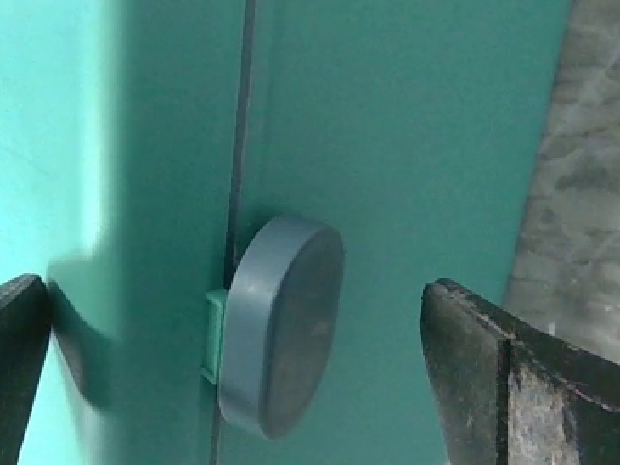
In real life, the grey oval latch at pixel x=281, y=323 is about 5 centimetres long.
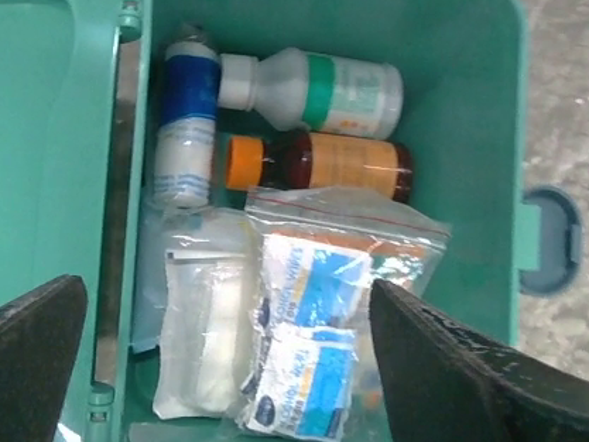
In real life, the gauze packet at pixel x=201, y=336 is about 11 centimetres long.
